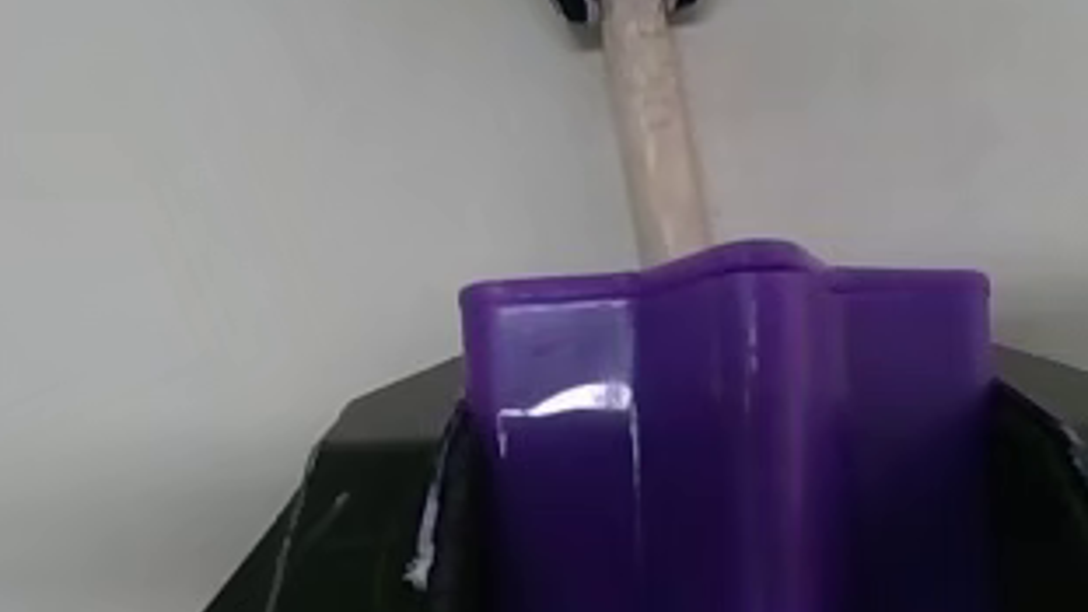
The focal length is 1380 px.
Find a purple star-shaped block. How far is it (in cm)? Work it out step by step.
Position in the image: (725, 515)
Endpoints: (492, 537), (984, 501)
Size in pixels = √((984 - 492)² + (537 - 501)²) = 493 px
True size ≈ 2.9 cm
Distance from the camera = focal length · true size / size in pixels = 1380 · 2.9 / 493 = 8.1 cm
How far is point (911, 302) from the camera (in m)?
0.081
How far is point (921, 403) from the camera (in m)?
0.081
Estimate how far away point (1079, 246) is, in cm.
10.2
